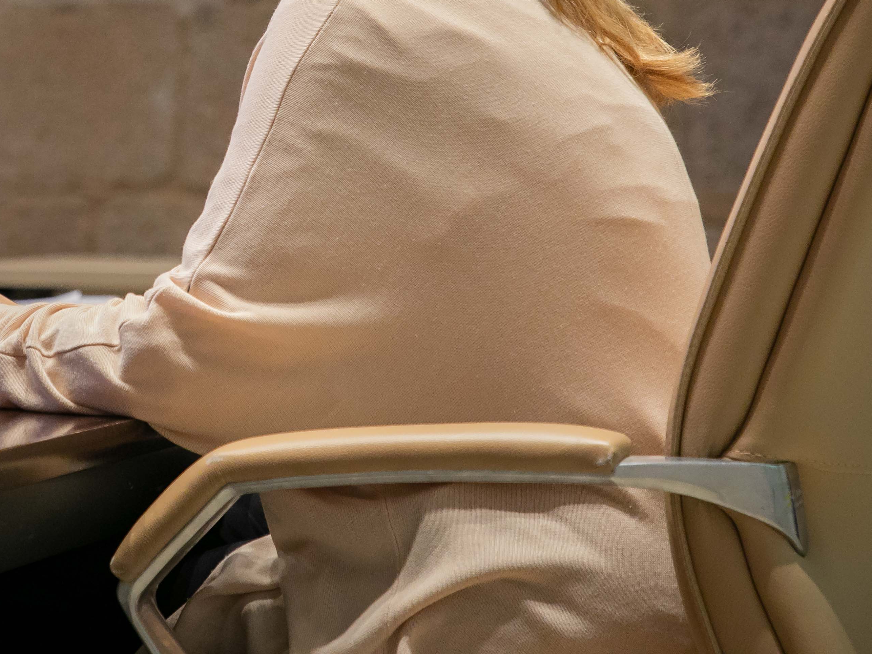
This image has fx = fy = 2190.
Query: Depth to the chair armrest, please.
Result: about 1.3 meters
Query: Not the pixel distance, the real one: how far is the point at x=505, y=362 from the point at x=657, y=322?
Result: about 0.1 meters
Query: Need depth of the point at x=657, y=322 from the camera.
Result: about 1.5 meters
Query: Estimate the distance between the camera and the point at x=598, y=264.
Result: about 1.5 meters
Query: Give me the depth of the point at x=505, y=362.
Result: about 1.4 meters
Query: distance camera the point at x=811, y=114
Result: about 1.3 meters
